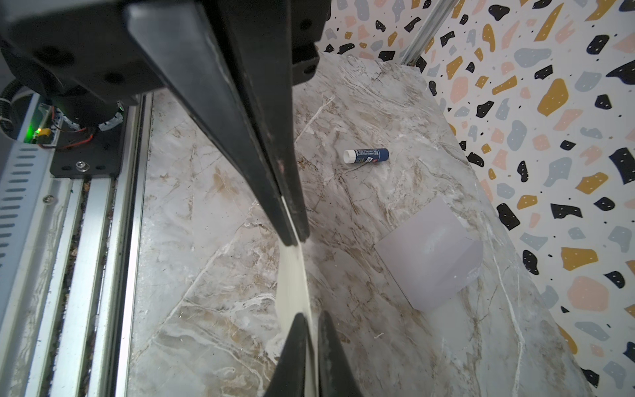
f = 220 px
Q: If I drew a straight line from the blue glue stick near (x=365, y=155) to the surface at (x=415, y=310), how long would it be? Use a full sentence.
A: Going straight from the blue glue stick near (x=365, y=155) to the surface at (x=415, y=310) covers 10.6 in.
Q: is the surface at (x=415, y=310) closer than 30 in to the camera
A: yes
Q: What's the length of the vector from the surface at (x=461, y=308) to the surface at (x=191, y=348)? Use a full sentence.
A: The 3D distance between the surface at (x=461, y=308) and the surface at (x=191, y=348) comes to 16.6 in.
Q: How far off is the blue glue stick near (x=365, y=155) from whoever took this picture? Use a full sentence.
A: The camera is separated from the blue glue stick near (x=365, y=155) by 17.5 in.
Q: depth from camera for the surface at (x=563, y=97)
Use a full sentence.
A: In this image, the depth of the surface at (x=563, y=97) is roughly 17.0 in.
Q: Let me know whether the surface at (x=63, y=320) is farther from the camera than 16 in.
A: no
